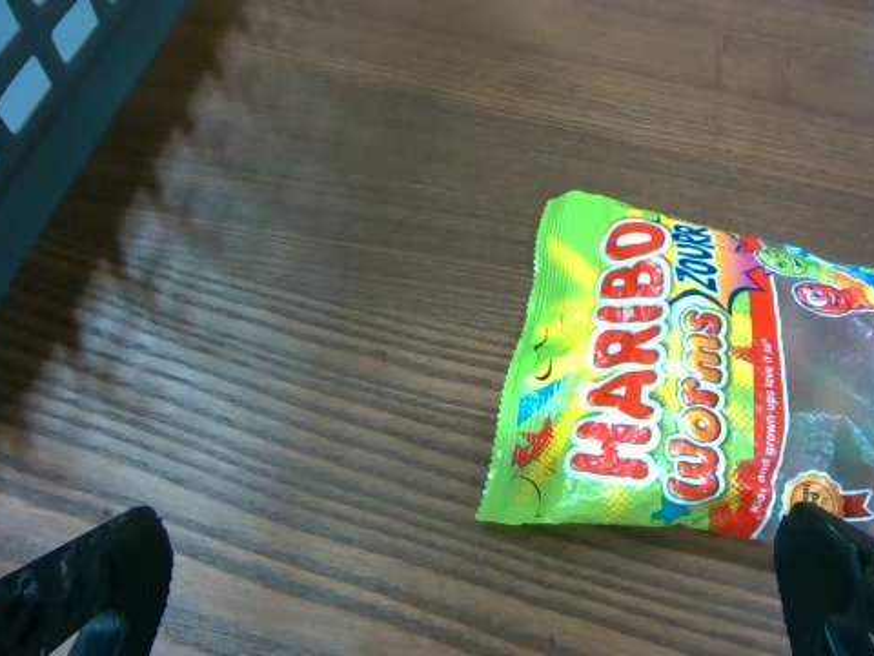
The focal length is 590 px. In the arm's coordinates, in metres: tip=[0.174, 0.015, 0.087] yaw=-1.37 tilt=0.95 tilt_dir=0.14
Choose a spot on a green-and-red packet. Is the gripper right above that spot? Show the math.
Green-and-red packet: pixel (749, 376)
Spot straight below the gripper: (446, 588)
Gap right in the image ≈ 0.092 m
Gap up in the image ≈ 0.059 m
Image right, in the arm's axes = (cos(yaw), sin(yaw)) = (cos(-1.37), sin(-1.37)) = (0.199, -0.980)
Image up, in the arm's axes = (-sin(yaw), cos(yaw)) = (0.980, 0.199)
Move = gap right × image right + gap up × image up = 0.092 × (0.199, -0.980) + 0.059 × (0.980, 0.199) = (0.076, -0.078) m
Goal = tip + move = (0.174, 0.015) + (0.076, -0.078) = (0.250, -0.063) m
Distance to move = √(0.076² + (-0.078)²) = 0.109 m
Lined up (within 0.02 m)? 0.109 ≥ 0.02, so no
